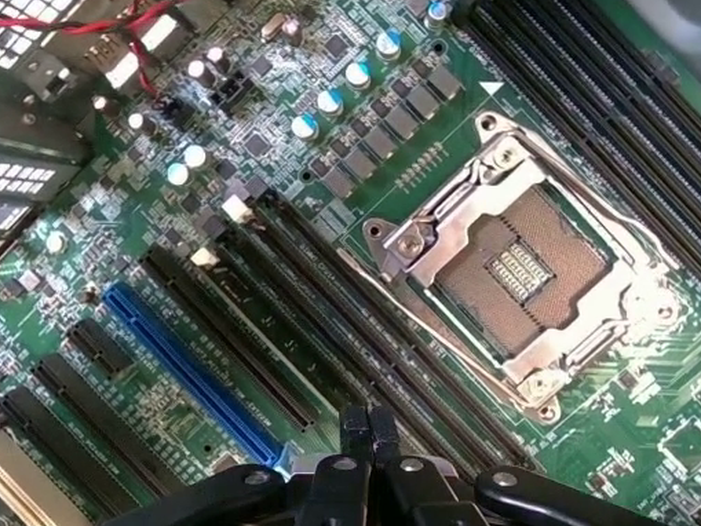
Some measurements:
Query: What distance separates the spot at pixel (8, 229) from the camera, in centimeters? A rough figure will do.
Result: 20 cm
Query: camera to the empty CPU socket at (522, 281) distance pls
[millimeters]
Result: 201 mm
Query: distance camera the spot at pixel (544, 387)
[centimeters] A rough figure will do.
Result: 20 cm
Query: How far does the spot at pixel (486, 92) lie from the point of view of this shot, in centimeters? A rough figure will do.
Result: 20 cm
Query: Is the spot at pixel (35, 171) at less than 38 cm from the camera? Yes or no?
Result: yes
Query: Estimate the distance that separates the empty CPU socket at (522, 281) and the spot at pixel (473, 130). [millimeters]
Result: 58 mm
